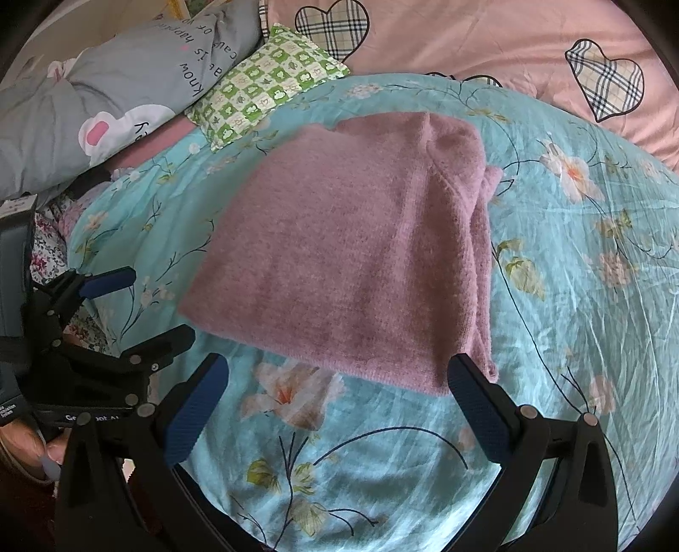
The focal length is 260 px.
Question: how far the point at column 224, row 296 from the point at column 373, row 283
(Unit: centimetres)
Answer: 9.9

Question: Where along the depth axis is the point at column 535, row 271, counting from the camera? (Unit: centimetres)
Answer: 17.5

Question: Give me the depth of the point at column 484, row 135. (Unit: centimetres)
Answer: 27.3

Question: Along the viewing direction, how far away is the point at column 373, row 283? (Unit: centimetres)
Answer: 14.8

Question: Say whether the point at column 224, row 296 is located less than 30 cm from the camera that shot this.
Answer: Yes.

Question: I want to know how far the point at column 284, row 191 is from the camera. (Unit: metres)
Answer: 0.190

